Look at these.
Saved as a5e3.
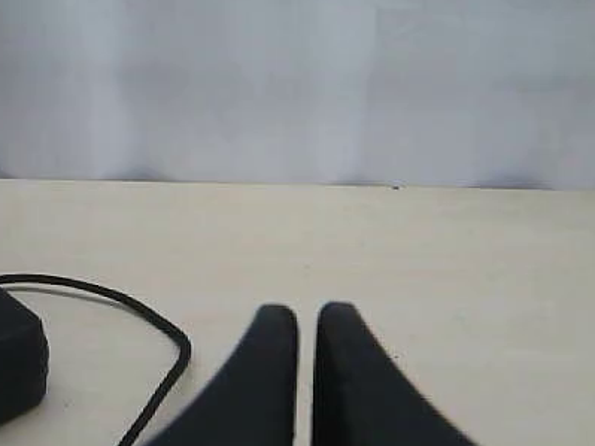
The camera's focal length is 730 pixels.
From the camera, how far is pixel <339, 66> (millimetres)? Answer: 669
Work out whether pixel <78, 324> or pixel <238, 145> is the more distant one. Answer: pixel <238, 145>
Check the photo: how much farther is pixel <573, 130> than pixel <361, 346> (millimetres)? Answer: 610
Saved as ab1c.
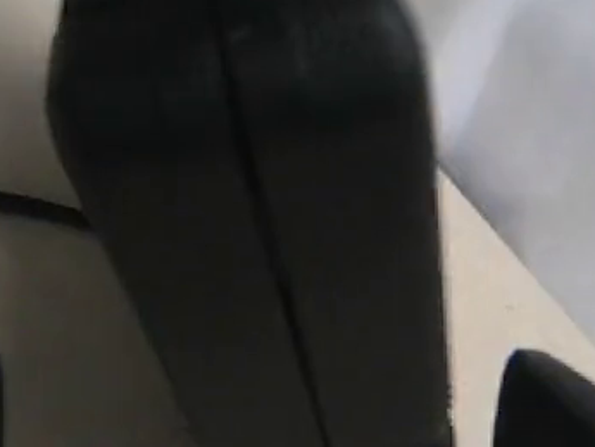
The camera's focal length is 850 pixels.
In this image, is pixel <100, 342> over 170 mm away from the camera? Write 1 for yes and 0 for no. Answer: 1
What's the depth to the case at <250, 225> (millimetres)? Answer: 133
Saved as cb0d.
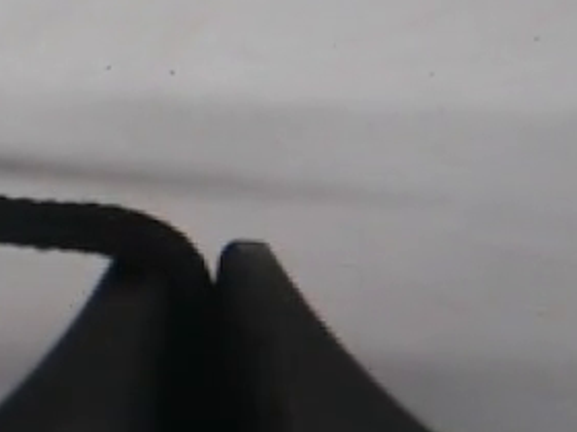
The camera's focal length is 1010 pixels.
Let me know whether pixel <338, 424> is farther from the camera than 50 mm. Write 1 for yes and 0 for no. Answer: 1
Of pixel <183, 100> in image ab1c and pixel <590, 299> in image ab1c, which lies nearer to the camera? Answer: pixel <183, 100> in image ab1c
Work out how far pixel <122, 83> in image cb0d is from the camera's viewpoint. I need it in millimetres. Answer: 242
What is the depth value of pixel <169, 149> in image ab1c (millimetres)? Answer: 121
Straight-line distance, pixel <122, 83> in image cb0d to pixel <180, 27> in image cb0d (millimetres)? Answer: 20
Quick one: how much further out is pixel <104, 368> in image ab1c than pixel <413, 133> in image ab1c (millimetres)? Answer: 172
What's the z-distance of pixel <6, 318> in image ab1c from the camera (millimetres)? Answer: 283
